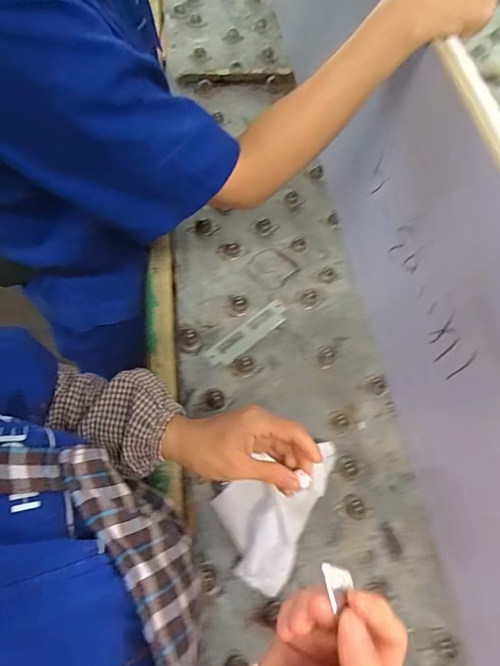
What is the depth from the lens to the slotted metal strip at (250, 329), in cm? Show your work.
Edges: (209, 363), (285, 307)
Physical span parallel to the image plane ~ 14.2 cm
Apparent span = sqrt((285 - 209)**2 + (363 - 307)**2) = 94 px
Focal length ~ 430 px
Depth = focal length * physical span / apparent span = 430 * 14.2 / 94 = 65.0 cm
